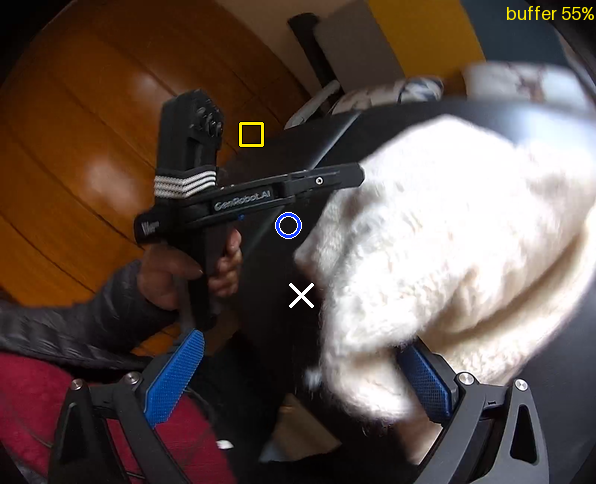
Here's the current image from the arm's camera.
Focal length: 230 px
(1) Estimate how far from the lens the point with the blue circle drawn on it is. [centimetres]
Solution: 40.0 cm
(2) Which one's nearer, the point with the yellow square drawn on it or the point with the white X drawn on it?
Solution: The point with the white X drawn on it
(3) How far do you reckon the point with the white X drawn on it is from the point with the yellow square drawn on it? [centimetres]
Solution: 134.7 cm
